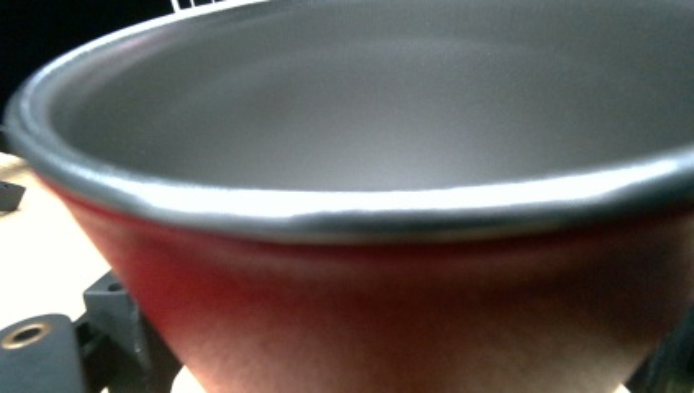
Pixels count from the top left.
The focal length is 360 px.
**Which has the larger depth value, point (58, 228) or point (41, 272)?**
Point (58, 228).

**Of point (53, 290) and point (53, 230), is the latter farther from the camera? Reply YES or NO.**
YES.

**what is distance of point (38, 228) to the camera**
26.8 centimeters.

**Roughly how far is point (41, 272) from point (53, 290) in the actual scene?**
2.5 centimeters.

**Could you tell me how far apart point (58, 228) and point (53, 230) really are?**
0.3 centimeters.

